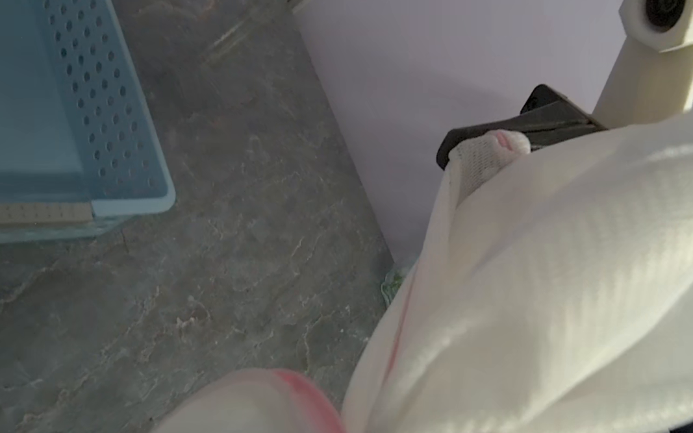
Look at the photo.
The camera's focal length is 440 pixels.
(1) ok so the point at (291, 60) and the point at (49, 73), which one is further away from the camera in this shot
Answer in JSON.
Solution: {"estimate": "point at (291, 60)"}
(2) In the actual world, the point at (175, 288) is how far from the point at (263, 180), in centimeters? Answer in JSON.
Solution: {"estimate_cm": 20.2}
(3) what is distance of the point at (263, 180) to the camera
Use centimeters. Answer in JSON.
Solution: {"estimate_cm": 59.6}
(4) What is the distance between the camera and the point at (324, 308), in centimeters? Answer in JSON.
Solution: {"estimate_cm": 59.0}
